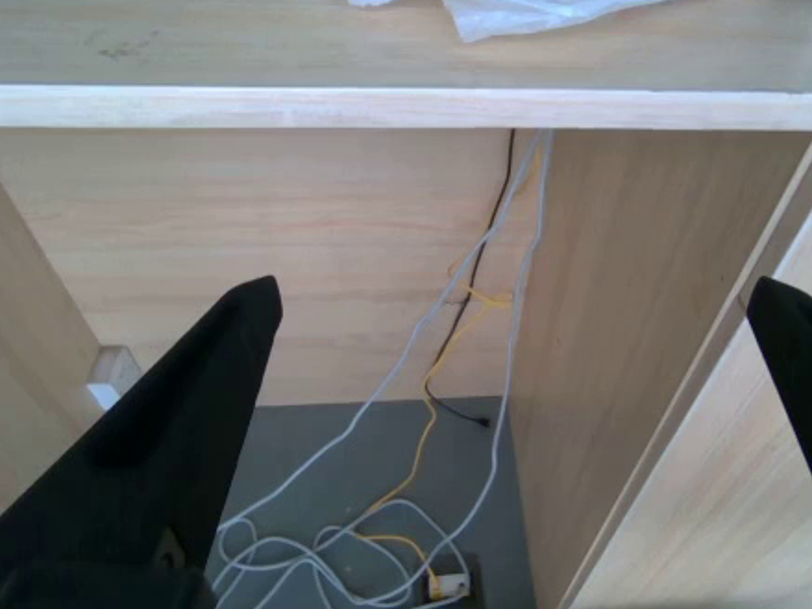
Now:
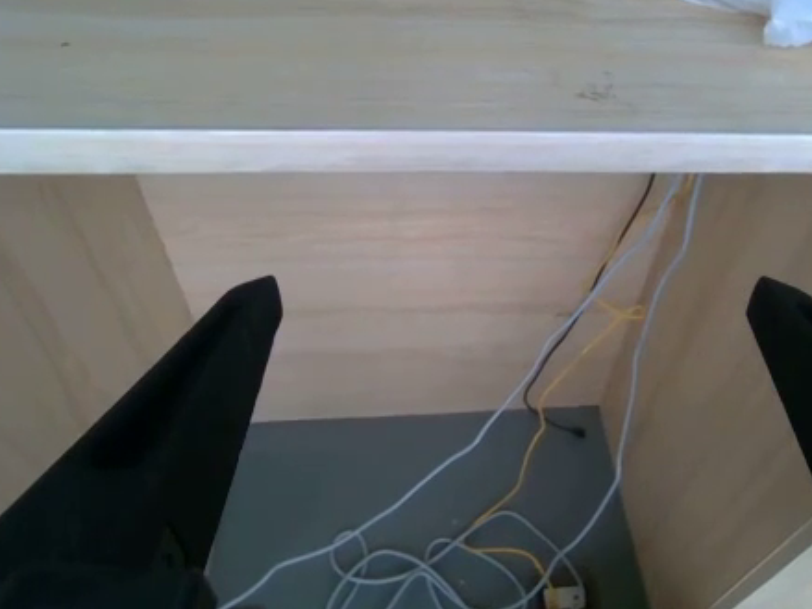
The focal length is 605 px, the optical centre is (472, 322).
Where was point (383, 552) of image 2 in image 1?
[272, 539]
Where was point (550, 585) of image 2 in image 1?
[432, 572]
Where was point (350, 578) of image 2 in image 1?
[235, 564]
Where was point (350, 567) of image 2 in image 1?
[237, 553]
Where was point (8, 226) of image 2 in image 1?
out of view
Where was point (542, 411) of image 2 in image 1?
[449, 401]
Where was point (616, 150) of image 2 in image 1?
[120, 106]
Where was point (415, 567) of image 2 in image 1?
[301, 554]
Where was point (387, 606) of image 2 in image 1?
[269, 592]
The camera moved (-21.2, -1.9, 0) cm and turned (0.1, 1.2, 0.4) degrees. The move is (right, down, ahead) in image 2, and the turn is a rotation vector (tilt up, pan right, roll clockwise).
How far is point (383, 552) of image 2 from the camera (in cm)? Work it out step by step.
Match in image 1: (272, 539)
Lens distortion: small
With the camera's turn undone = (272, 539) rotated by (-0.1, -1.2, -0.4) degrees = (259, 543)
Disparity in x = 259 − 383 = -124 px
Pixels from centre = 259 − 472 = -213 px
Depth = (focal length × move right − pixels from centre × move ahead) ÷ disparity = (605 × (-21.2) − (-213) × 0) ÷ (-124) = (-12826 − 0) ÷ (-124) = -12826 ÷ (-124) = 103.4 cm
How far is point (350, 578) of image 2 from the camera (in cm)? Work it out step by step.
Match in image 1: (235, 564)
Lens distortion: small
With the camera's turn undone = (235, 564) rotated by (-0.1, -1.2, -0.4) degrees = (222, 569)
Disparity in x = 222 − 350 = -128 px
Pixels from centre = 222 − 472 = -250 px
Depth = (focal length × move right − pixels from centre × move ahead) ÷ disparity = (605 × (-21.2) − (-250) × 0) ÷ (-128) = (-12826 − 0) ÷ (-128) = -12826 ÷ (-128) = 100.2 cm
